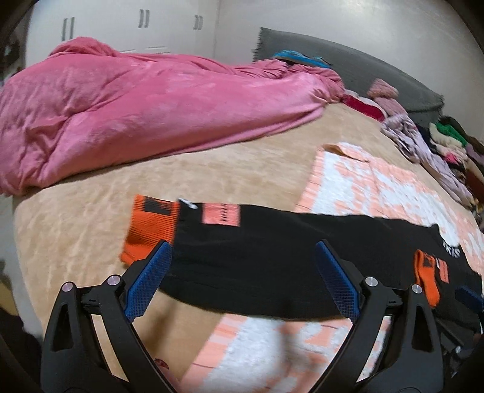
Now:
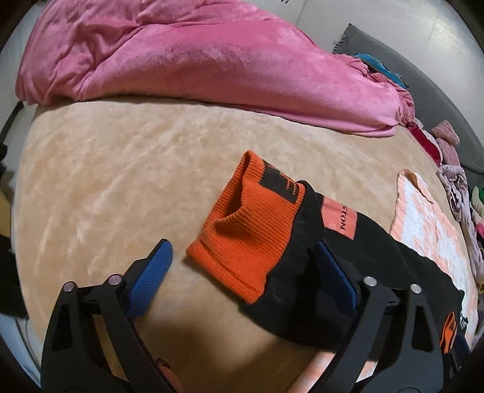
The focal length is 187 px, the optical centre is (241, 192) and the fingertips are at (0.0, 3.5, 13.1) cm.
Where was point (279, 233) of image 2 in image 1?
[162, 235]
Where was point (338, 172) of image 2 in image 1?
[234, 178]
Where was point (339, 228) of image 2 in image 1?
[221, 221]
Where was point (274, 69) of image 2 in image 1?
[165, 118]
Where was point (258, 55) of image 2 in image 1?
[149, 114]
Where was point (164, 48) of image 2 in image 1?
[86, 135]
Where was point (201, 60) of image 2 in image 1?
[112, 135]
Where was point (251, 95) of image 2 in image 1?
[157, 146]
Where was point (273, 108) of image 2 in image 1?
[178, 147]
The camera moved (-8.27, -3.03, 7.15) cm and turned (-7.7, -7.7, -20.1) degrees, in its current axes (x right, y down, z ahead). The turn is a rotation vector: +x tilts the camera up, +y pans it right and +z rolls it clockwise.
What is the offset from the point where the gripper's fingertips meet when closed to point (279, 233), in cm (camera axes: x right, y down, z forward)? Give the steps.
Match in image 1: (162, 235)
Lens distortion: too large to triangulate
Depth ≈ 10.7 cm
Right of the camera = (x - centre x) × depth / focal length = (279 - 241) × 10.7 / 187 = 2.2 cm
Down from the camera = (y - centre y) × depth / focal length = (233 - 192) × 10.7 / 187 = 2.3 cm
Offset = (right, down, depth) - fingertips = (2.2, 2.3, 10.7) - (0.0, 3.5, 13.1) = (2.2, -1.2, -2.4) cm
Would closing now pinch that exact spot? maybe
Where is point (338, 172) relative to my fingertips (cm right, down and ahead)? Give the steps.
Match in image 1: (234, 178)
Lens distortion: too large to triangulate
Depth ≈ 21.7 cm
Right of the camera ≈ 12.5 cm
Down from the camera ≈ -2.6 cm
Offset = (right, down, depth) - fingertips = (12.5, -2.6, 21.7) - (0.0, 3.5, 13.1) = (12.5, -6.1, 8.6) cm
Would closing now pinch that exact spot? no
